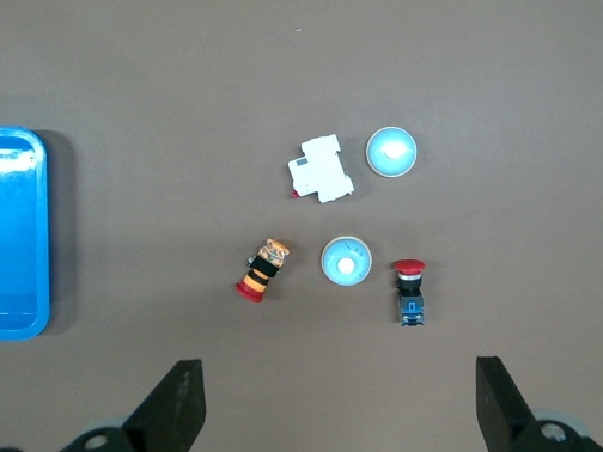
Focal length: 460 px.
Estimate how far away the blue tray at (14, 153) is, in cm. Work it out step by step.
Actual span: about 25.9 cm
Edge pixels: (16, 128), (16, 339)
Span in the image = 339 - 128 = 211 px
Distance = focal length * actual span / span in the image = 460 * 25.9 / 211 = 56.5 cm
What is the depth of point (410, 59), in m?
0.591
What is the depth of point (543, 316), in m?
0.614
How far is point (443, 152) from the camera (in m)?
0.599
